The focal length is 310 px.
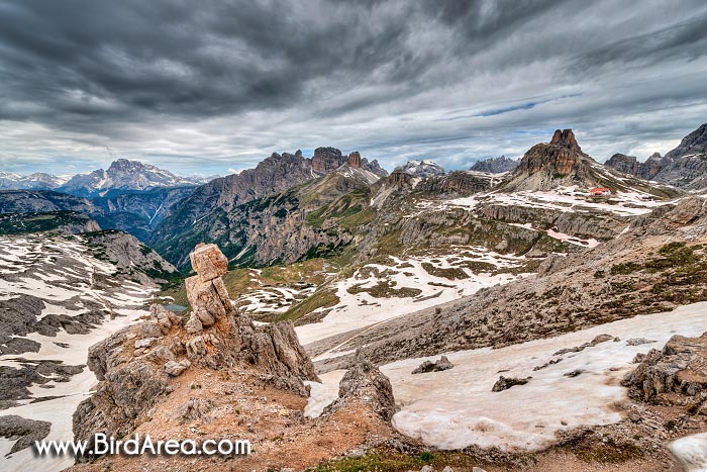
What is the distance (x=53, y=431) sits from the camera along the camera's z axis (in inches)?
2251

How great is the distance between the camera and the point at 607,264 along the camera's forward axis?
147 feet

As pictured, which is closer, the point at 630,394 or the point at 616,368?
the point at 630,394

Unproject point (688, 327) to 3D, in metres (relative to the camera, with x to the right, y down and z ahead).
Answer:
(25.95, 7.12, 24.17)

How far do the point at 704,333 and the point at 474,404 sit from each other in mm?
16328

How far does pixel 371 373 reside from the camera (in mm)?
25953

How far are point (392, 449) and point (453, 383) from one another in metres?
16.3

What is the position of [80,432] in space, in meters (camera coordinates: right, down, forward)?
(-29.35, 21.05, 33.50)

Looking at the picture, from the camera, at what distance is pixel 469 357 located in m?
38.9

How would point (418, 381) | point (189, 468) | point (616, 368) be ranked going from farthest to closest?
point (418, 381) > point (616, 368) > point (189, 468)

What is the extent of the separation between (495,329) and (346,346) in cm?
4059

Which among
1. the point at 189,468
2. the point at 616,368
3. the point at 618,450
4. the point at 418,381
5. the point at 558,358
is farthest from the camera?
the point at 418,381

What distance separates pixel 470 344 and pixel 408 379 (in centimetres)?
1231

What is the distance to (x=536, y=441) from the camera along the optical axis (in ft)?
54.2

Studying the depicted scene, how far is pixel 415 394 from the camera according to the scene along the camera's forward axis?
30.1m

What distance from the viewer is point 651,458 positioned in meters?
13.4

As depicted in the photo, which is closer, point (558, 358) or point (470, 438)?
point (470, 438)

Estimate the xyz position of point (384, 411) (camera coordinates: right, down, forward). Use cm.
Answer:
(221, 1261, 2238)

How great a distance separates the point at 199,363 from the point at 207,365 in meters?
0.93

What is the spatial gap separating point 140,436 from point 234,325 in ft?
50.1

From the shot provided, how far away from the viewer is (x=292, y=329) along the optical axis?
4581 cm

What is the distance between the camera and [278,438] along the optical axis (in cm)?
1945

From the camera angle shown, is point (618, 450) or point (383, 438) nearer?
point (618, 450)
